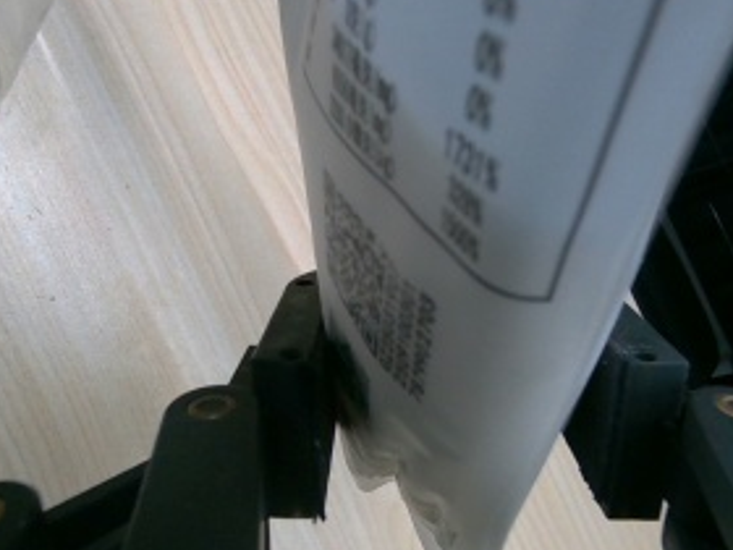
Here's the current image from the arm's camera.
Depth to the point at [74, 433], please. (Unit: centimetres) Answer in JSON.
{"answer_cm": 15.9}
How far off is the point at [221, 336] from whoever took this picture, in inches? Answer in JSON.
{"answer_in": 7.9}
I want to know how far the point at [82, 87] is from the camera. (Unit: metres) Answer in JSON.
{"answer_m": 0.196}
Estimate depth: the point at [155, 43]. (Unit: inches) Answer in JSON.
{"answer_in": 8.8}
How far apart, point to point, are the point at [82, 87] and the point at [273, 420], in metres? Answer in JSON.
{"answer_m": 0.169}
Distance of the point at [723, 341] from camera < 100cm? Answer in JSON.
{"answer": false}
